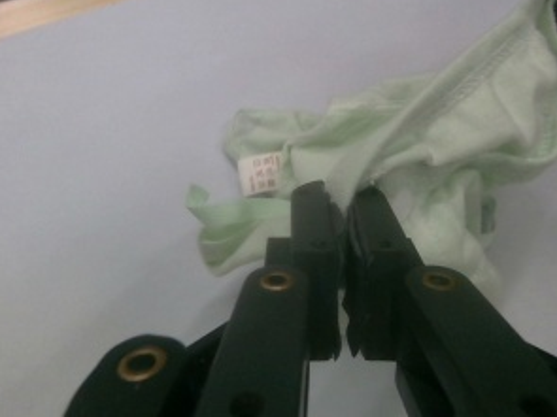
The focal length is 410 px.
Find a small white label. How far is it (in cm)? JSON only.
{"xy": [259, 166], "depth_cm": 20.9}
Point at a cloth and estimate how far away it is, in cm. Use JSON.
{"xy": [442, 136], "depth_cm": 10.9}
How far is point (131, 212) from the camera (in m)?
0.202
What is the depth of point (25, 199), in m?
0.204
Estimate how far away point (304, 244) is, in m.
0.080
